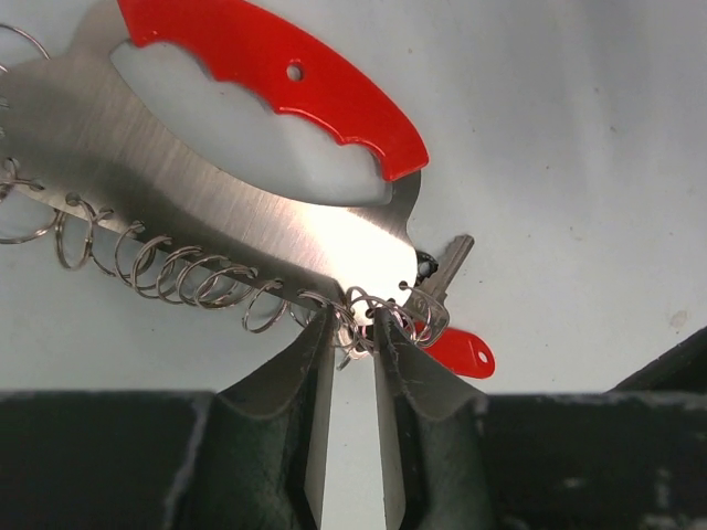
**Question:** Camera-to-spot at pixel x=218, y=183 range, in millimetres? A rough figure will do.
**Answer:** 151 mm

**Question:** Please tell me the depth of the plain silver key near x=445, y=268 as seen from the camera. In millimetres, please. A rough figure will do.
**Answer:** 188 mm

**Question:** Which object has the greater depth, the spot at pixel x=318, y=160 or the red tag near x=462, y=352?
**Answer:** The red tag near x=462, y=352

